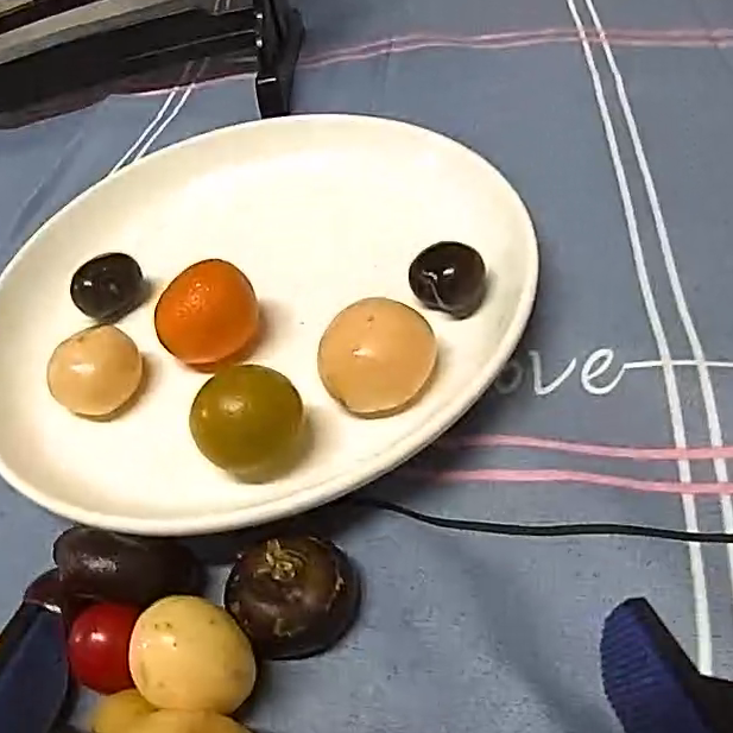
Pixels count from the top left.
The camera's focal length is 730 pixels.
Q: From where this photo was taken, how far away is the mandarin at x=206, y=308? Use millimetres.
A: 289 mm
Q: From where this photo was taken, how far away is the white oval plate? Use millimetres.
A: 363 mm
Q: Planning a pinch grasp on the mandarin at x=206, y=308: how wide is it? Use millimetres.
A: 44 mm
